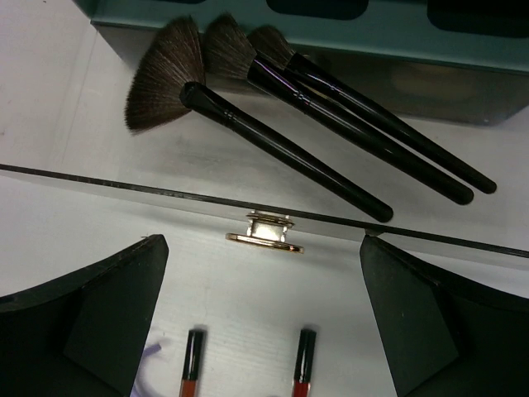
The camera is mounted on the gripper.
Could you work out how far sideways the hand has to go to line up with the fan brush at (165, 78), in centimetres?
Left: 6.2 cm.
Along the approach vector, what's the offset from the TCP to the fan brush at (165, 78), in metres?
0.112 m.
